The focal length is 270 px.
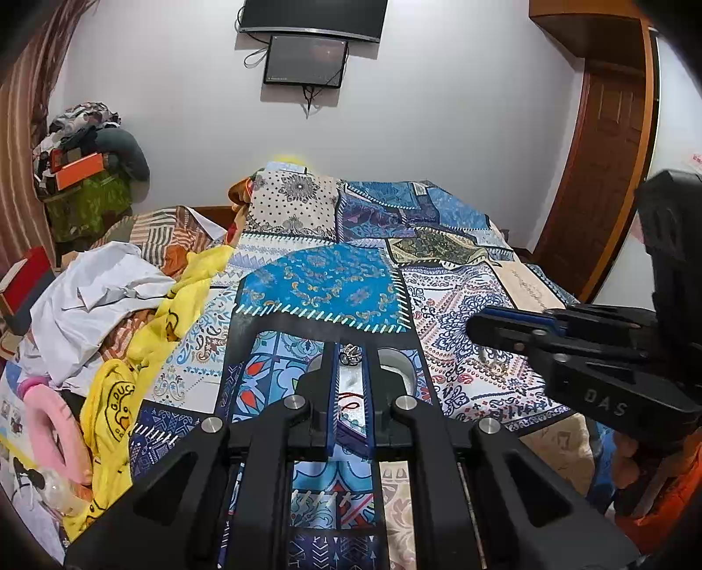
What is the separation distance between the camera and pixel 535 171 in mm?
1637

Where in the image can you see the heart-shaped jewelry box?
(397, 367)

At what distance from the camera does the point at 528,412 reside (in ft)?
0.589

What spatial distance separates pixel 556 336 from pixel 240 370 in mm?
268

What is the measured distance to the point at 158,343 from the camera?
14.59 inches

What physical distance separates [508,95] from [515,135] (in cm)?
30.5

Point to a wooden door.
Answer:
(601, 175)

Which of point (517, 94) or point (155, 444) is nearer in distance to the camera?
point (155, 444)

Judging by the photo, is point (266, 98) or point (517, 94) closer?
point (266, 98)

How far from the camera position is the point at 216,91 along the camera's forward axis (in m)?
1.023

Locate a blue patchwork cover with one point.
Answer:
(324, 285)

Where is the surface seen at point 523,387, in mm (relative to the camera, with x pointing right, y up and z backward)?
(170, -104, -213)

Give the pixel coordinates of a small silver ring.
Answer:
(349, 354)

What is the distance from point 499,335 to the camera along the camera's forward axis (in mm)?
130

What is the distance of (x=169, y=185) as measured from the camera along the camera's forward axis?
1.252 meters

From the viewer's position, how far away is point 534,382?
218mm

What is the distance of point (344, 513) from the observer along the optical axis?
0.144 m

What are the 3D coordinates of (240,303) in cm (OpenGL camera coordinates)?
(-13.4, -2.5, -30.6)

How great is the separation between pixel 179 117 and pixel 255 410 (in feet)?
5.140

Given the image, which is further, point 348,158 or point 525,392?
point 348,158

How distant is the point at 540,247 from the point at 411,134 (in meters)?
1.517
